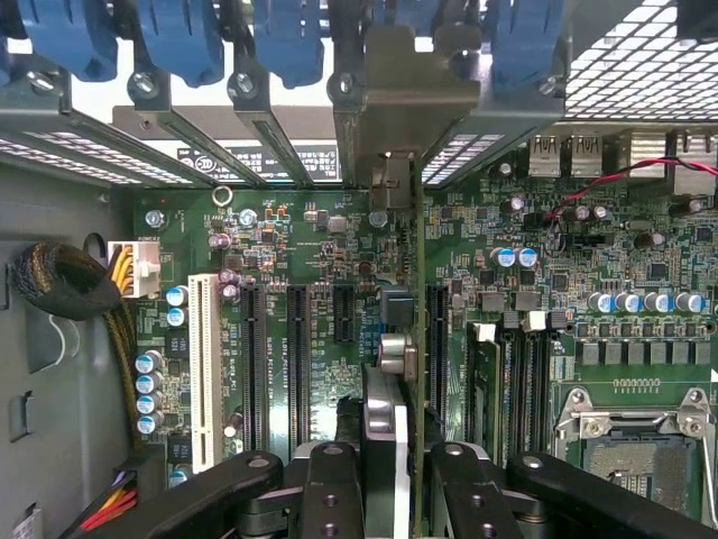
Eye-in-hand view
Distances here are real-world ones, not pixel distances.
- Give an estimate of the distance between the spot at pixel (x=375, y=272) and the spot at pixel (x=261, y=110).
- 116 millimeters
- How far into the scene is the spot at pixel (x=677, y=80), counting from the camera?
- 123 millimeters
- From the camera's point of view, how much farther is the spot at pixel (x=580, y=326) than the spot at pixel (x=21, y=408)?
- 58 millimeters
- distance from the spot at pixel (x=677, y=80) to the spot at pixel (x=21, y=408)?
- 223 millimeters
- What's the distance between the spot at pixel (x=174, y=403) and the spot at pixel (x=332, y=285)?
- 90 millimeters
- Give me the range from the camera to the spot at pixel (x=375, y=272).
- 199 millimeters
